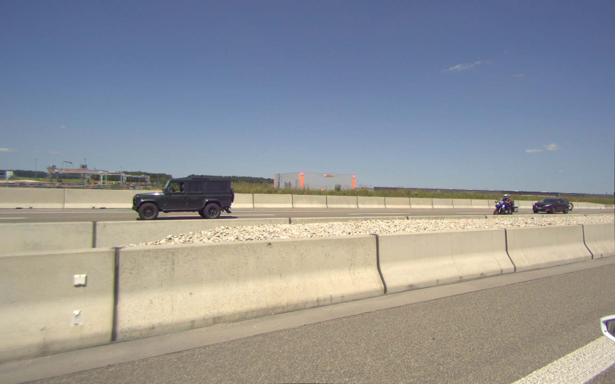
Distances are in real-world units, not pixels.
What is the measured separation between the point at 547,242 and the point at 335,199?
72.2 feet

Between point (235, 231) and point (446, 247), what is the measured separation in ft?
12.6

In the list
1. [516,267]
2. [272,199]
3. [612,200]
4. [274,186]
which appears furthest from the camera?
[612,200]

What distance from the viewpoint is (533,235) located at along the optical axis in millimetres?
7230

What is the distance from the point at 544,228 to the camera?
24.8ft

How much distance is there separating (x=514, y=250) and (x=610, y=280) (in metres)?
1.55

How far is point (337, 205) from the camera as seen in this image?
29092 mm

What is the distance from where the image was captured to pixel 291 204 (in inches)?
1058

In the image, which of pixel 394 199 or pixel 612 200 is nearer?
pixel 394 199

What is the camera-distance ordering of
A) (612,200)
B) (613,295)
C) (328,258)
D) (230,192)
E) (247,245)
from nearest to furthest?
(247,245)
(328,258)
(613,295)
(230,192)
(612,200)

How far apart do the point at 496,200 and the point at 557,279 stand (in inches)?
1638

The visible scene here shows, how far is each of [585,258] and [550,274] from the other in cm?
283

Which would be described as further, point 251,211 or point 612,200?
point 612,200

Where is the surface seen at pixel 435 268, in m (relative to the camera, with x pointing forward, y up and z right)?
(5.46, -1.24, 2.17)

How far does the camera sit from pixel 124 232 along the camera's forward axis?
5295mm

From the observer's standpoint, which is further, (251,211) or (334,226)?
(251,211)

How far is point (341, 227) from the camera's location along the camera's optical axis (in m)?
6.17

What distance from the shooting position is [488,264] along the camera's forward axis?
616cm

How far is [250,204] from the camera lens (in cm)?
1627

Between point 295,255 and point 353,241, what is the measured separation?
1.00 metres

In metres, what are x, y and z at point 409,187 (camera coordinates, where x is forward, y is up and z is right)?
(39.11, 0.86, 12.33)

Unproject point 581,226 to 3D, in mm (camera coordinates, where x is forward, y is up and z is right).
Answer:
(8516, -830, 7337)

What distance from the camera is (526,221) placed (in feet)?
28.4
